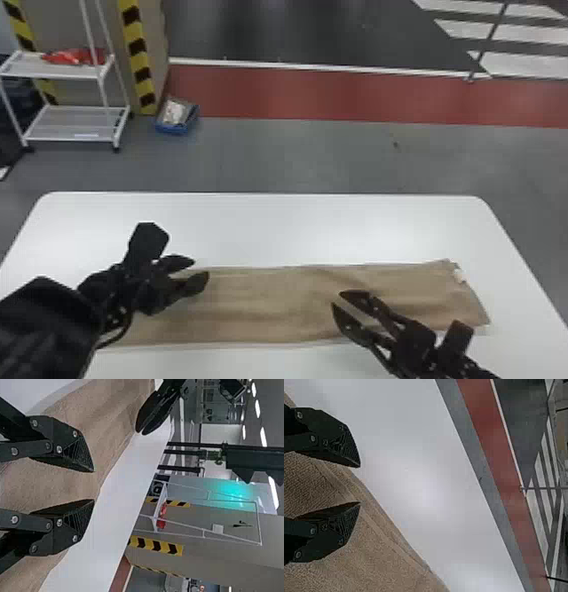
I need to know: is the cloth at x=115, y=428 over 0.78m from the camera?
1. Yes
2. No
2

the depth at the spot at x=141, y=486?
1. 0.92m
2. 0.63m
2

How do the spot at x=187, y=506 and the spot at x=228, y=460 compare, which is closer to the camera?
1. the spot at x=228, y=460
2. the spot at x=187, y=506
1

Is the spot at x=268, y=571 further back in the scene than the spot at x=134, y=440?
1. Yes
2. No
1

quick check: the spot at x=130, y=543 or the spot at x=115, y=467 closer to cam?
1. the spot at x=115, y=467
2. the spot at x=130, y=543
1

